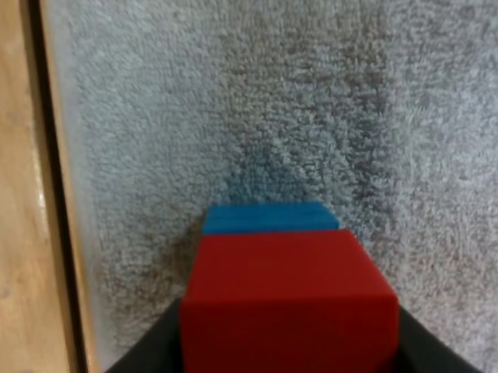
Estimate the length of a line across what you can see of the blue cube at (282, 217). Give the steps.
True span: about 3.8 cm
Endpoints: (205, 220), (334, 215)
Span in the image = sqrt((334 - 205)^2 + (220 - 215)^2) = 129 px
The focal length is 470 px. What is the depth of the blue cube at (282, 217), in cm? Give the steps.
Distance from the camera = focal length * true span / span in the image = 470 * 3.8 / 129 = 13.8 cm
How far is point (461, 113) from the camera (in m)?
0.17
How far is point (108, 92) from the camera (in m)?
0.16
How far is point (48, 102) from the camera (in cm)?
16.7
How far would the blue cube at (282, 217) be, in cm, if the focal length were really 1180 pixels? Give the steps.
Distance from the camera = focal length * true span / span in the image = 1180 * 3.8 / 129 = 34.8 cm
